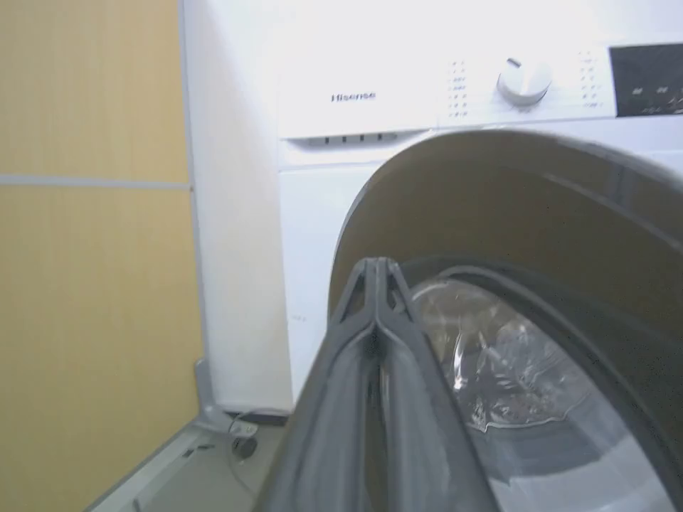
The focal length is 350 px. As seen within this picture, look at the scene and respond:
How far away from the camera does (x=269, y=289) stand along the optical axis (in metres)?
1.058

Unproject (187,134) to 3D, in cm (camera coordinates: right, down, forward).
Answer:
(-44.2, -34.9, 103.9)

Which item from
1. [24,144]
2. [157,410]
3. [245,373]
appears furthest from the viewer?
[245,373]

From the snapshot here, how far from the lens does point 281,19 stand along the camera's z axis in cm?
92.7

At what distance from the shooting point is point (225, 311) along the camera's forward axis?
43.60 inches

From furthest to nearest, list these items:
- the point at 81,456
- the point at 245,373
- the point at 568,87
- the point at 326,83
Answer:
the point at 245,373 > the point at 81,456 > the point at 326,83 > the point at 568,87

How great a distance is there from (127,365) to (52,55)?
2.232ft

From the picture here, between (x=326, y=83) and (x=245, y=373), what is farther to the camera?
(x=245, y=373)

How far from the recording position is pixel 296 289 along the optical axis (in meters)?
0.459

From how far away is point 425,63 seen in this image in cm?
38.2

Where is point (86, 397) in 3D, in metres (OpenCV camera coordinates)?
(-0.541, 0.301, 0.791)

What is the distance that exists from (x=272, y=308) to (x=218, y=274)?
19.4 cm

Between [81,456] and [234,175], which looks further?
[234,175]

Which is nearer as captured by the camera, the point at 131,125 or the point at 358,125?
the point at 358,125

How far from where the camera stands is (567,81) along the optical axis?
1.117 feet

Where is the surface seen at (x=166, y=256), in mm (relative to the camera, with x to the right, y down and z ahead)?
(-466, 1, 986)

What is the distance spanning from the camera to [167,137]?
975 mm

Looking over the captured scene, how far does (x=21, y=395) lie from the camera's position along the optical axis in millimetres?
678

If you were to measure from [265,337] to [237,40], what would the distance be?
851 mm

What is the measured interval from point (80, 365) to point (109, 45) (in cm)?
70.5

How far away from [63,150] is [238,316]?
0.591 meters

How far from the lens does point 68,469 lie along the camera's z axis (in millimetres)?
751

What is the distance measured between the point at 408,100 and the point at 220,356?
1.002 metres
